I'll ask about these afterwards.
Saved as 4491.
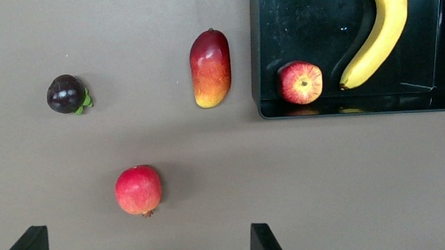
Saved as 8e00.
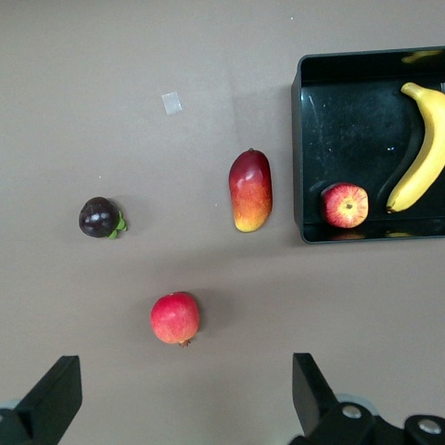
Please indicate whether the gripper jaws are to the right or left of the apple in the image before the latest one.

left

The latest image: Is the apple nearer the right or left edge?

right

